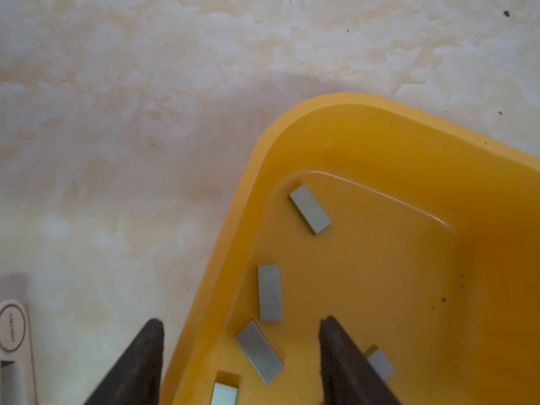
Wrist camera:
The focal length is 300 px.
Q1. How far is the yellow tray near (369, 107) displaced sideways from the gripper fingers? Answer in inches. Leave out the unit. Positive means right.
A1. +2.3

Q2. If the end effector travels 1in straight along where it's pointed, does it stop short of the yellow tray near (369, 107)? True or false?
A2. True.

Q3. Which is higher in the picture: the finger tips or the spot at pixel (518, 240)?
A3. The spot at pixel (518, 240).

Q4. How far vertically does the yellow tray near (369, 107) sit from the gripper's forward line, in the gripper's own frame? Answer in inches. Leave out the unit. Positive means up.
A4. +2.0

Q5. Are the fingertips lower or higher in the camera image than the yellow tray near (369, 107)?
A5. Lower.

